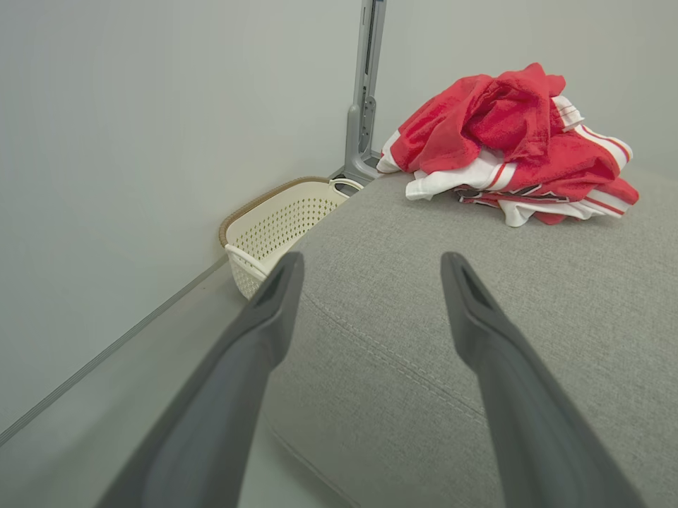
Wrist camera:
Does the surface at (626, 113) or the surface at (114, 364) sit farther from the camera? The surface at (626, 113).
From this vantage point, how far off is the surface at (177, 227)? Roughly is fine. 54 cm.
How far does the camera sit from the surface at (383, 255)? Roughly is fine. 29 cm.
Where along the depth axis is the surface at (364, 240), counting from the camera? Roughly is fine. 31 cm.
The surface at (352, 262) and the surface at (114, 364): distance? Roughly is fine. 44 cm.
What's the distance to the surface at (352, 262) from the camera position? Roughly is fine. 29 cm.
Q: distance between the surface at (364, 240) and the surface at (13, 18)? Roughly is fine. 36 cm.
Along the viewing direction, how far away is the surface at (13, 18)? Roughly is fine. 29 cm.
